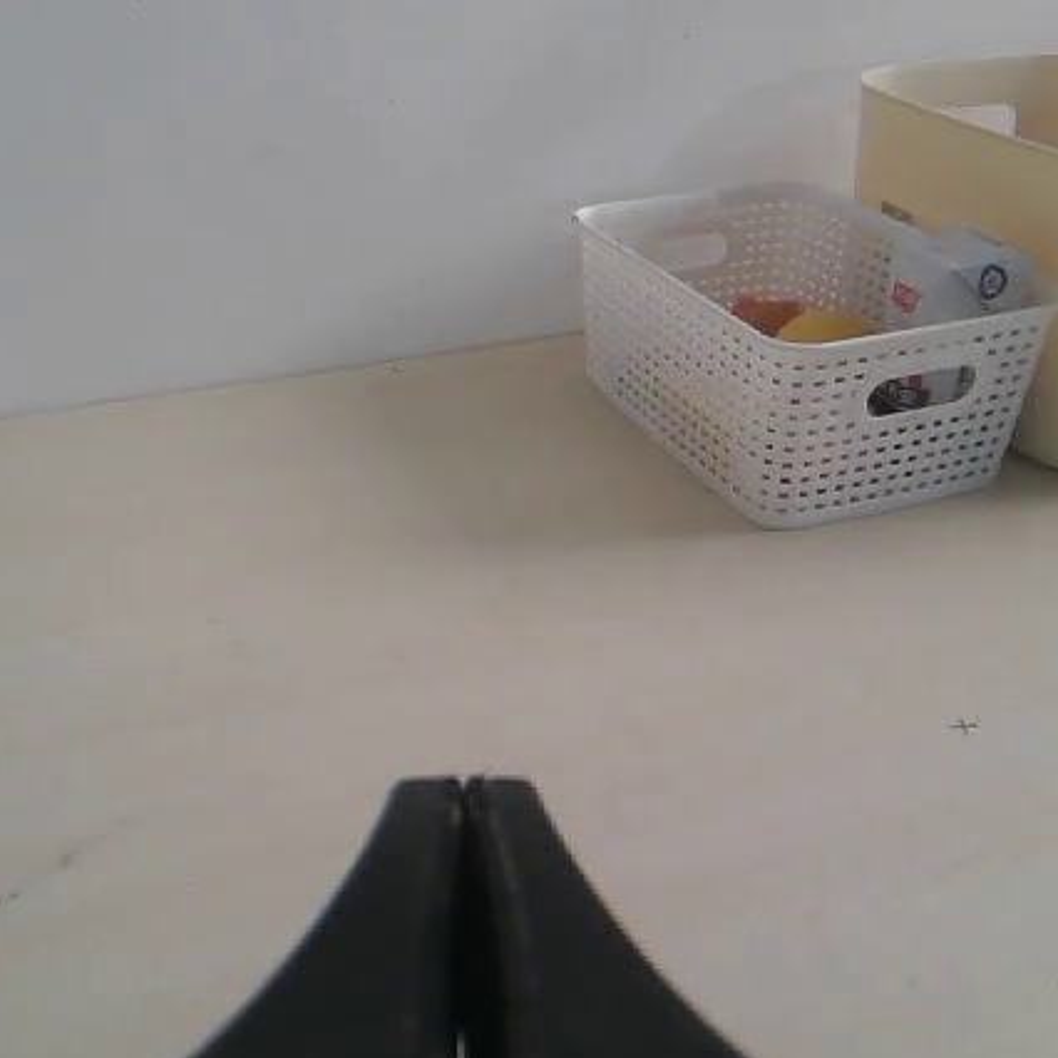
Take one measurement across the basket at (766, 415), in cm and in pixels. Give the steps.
Real size ~ 21.9 cm
Opposite edges: (584, 279), (1007, 438)
Size in pixels = sqrt((1007 - 584)**2 + (438 - 279)**2) = 452 px
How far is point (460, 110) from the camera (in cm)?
65.5
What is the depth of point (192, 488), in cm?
58.7
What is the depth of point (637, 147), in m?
0.701
